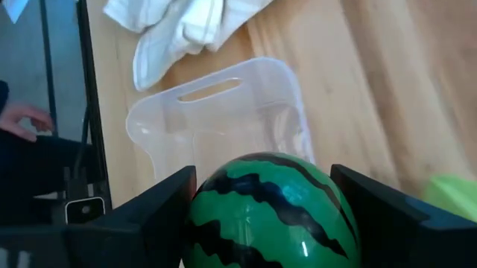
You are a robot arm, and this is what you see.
Operator: Under 3 cm from my fingertips to the watermelon near <272, 205>? Reply YES or NO.
Robot: NO
Operator: how much further does the gripper need to advance to be level with the tupperware near <223, 118>
Answer in cm.
Robot: Approximately 14.6 cm
Operator: Compared with the jaws, is the tupperware near <223, 118> on the left or the right?
Robot: Left
